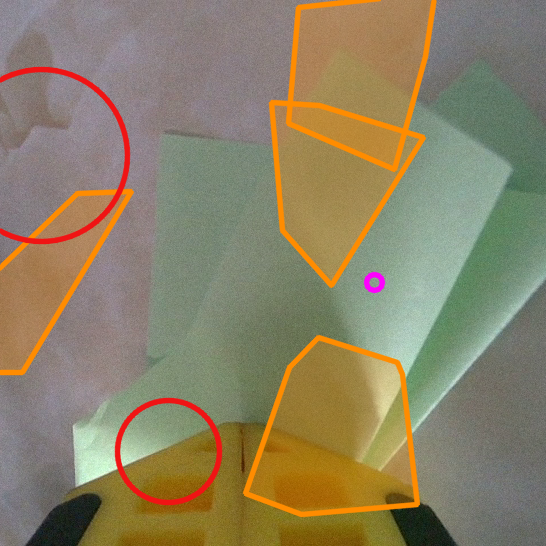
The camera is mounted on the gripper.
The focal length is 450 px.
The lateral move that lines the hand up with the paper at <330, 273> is 15 mm to the right.
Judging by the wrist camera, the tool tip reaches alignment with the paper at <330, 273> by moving up.
